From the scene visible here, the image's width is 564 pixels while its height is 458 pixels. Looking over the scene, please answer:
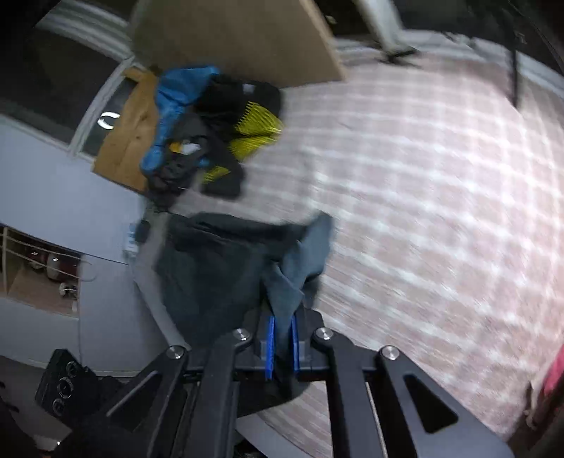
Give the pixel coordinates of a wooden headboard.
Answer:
(247,39)

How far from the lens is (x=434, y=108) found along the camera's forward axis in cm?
21.6

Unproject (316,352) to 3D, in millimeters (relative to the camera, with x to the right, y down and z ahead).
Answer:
(12, 41, 67)

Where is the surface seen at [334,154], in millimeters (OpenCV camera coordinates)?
(78, -118, 298)

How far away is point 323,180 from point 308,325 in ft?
0.809

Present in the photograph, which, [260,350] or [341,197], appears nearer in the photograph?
[260,350]

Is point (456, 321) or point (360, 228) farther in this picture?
point (360, 228)

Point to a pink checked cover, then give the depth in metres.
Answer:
(441, 183), 0.197 metres

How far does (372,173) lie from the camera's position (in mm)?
255

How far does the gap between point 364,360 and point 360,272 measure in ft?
0.585

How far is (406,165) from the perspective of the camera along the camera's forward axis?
0.229 meters

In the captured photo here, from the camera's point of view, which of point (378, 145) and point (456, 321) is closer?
point (456, 321)

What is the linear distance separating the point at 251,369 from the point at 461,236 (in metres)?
0.231

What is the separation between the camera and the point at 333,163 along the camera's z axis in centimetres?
29.4

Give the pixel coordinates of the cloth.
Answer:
[296,268]

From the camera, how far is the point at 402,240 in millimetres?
212

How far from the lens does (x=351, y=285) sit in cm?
23.1

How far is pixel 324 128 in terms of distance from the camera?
325 mm

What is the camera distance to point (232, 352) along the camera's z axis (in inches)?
2.53

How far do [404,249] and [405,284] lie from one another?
39 mm
